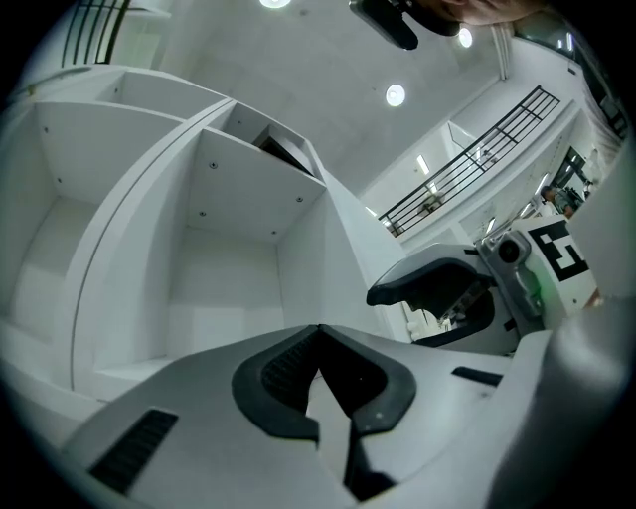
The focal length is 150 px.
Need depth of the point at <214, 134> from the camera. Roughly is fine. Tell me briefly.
Roughly 19 cm from the viewpoint.
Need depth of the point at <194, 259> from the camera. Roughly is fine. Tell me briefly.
Roughly 31 cm from the viewpoint.
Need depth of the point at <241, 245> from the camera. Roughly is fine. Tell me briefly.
Roughly 43 cm from the viewpoint.
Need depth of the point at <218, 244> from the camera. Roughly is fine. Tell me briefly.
Roughly 37 cm from the viewpoint.
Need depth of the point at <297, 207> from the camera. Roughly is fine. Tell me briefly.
Roughly 38 cm from the viewpoint.
